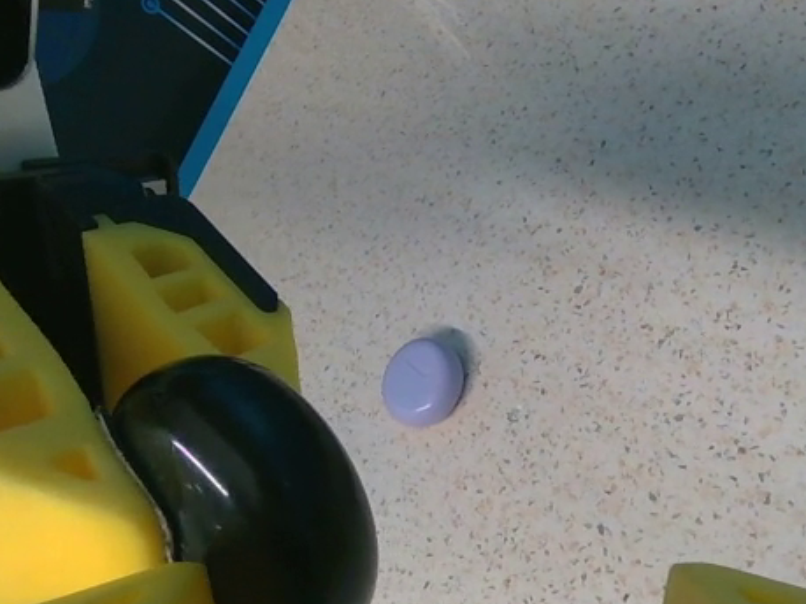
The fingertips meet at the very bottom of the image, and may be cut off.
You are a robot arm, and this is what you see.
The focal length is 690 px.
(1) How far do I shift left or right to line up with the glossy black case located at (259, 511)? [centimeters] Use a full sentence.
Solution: The arm's lateral step to align the jaws with the glossy black case located at (259, 511) is 2.3 centimetres left.
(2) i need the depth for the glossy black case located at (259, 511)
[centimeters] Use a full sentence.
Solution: The estimated depth of the glossy black case located at (259, 511) from the camera is 8.7 centimetres.
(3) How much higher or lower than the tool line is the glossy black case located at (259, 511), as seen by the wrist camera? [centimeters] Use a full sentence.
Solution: The up/down offset of the glossy black case located at (259, 511) from the tool axis, in the gripper's frame, is 1.4 centimetres up.
